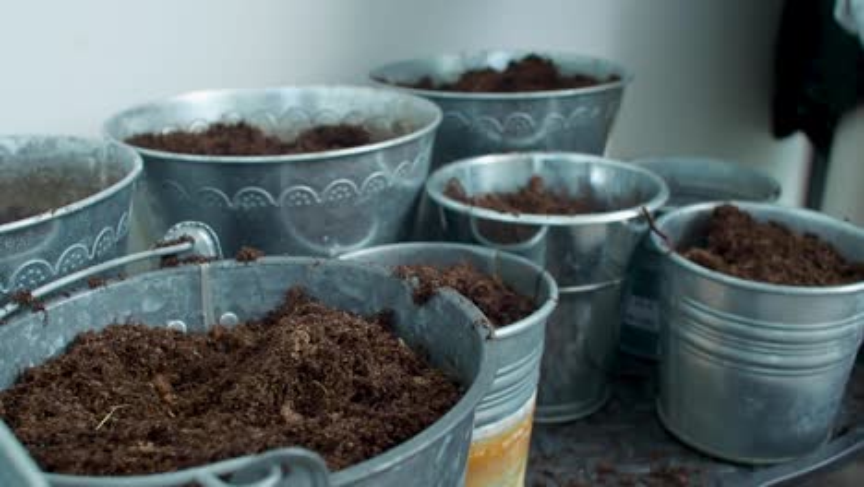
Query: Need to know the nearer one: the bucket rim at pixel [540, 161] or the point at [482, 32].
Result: The bucket rim at pixel [540, 161]
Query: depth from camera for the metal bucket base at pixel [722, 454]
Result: 0.858 meters
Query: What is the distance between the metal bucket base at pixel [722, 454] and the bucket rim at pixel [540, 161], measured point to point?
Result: 0.223 meters
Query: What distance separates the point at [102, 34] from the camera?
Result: 0.844 meters
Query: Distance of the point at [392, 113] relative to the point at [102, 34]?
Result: 0.184 meters
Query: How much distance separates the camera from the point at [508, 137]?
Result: 0.904 meters
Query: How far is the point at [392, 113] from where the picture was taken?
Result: 0.857 meters
